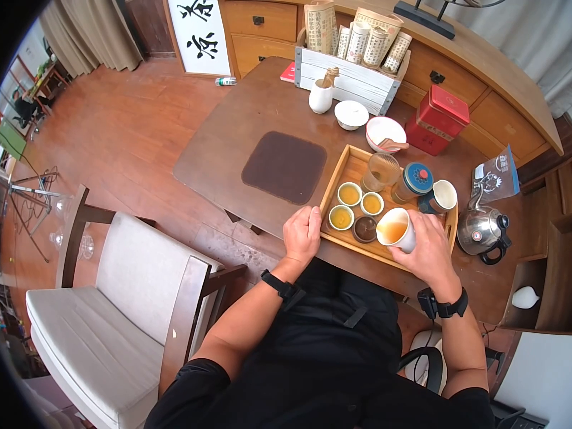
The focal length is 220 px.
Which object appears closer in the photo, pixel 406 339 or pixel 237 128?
pixel 237 128

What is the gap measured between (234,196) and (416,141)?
52.3 cm

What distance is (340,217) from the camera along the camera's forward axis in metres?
0.49

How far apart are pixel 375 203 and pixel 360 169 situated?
0.10 meters

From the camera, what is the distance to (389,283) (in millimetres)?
467

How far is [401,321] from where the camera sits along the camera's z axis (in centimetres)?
98.4

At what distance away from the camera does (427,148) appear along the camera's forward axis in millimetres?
519

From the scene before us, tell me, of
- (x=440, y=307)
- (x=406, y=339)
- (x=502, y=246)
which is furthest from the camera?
(x=406, y=339)

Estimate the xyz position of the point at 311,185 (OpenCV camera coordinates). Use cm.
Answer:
(6.1, -7.2, 53.5)

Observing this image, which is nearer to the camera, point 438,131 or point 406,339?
point 438,131

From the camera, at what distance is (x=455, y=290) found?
28.5 cm

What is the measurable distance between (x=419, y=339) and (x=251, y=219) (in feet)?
3.51

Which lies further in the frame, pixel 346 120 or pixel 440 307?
pixel 346 120

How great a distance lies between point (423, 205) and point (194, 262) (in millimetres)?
592

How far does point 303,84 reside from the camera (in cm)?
59.3

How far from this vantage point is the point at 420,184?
0.40 metres

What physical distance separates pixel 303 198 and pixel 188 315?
16.60 inches

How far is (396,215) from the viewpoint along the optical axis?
40.1cm

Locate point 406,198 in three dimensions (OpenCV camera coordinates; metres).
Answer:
(0.287, -0.037, 0.471)

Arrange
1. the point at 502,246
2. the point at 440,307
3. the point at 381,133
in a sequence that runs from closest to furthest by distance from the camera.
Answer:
the point at 440,307
the point at 502,246
the point at 381,133

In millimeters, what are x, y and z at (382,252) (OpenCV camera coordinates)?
(222, 90, 475)

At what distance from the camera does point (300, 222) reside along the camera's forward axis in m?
0.44

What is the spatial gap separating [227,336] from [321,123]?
0.57m
